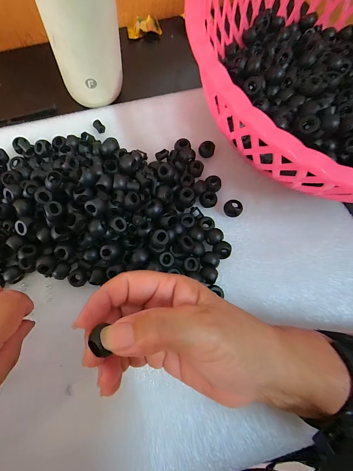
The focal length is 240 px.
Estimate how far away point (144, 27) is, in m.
0.317
